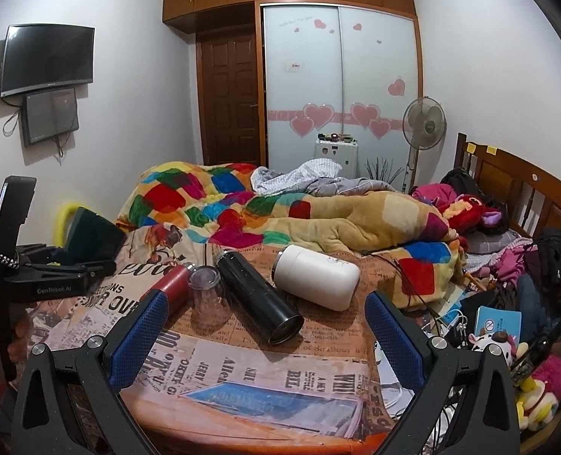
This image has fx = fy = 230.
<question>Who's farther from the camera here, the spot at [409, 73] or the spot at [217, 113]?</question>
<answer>The spot at [217, 113].</answer>
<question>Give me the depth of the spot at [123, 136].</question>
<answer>1.48 meters.</answer>
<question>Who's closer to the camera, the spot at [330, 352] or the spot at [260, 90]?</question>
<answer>The spot at [330, 352].</answer>
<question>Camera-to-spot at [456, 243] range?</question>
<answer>0.65 meters.</answer>
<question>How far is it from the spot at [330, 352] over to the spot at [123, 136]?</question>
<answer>2.00 meters.</answer>
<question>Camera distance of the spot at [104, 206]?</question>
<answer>1.35 meters.</answer>
